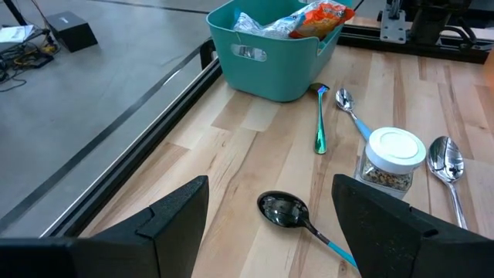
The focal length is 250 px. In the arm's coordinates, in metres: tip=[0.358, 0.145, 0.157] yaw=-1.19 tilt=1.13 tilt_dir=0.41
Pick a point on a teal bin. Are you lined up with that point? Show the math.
Teal bin: at (266, 63)
Spot straight below the gripper: below the picture
Error right in the picture ≈ 0.008 m
Error up in the picture ≈ 0.277 m
Picture right, in the arm's axes = (cos(yaw), sin(yaw)) = (cos(-1.19), sin(-1.19)) = (0.372, -0.928)
Picture up, in the arm's axes = (-sin(yaw), cos(yaw)) = (0.928, 0.372)
Move = error right × picture right + error up × picture up = 0.008 × (0.372, -0.928) + 0.277 × (0.928, 0.372) = (0.260, 0.096) m
New position = tip + move = (0.358, 0.145) + (0.260, 0.096) = (0.618, 0.241) m
Length of the move = √(0.260² + 0.096²) = 0.277 m
Lined up (within 0.02 m)? 0.277 ≥ 0.02, so no
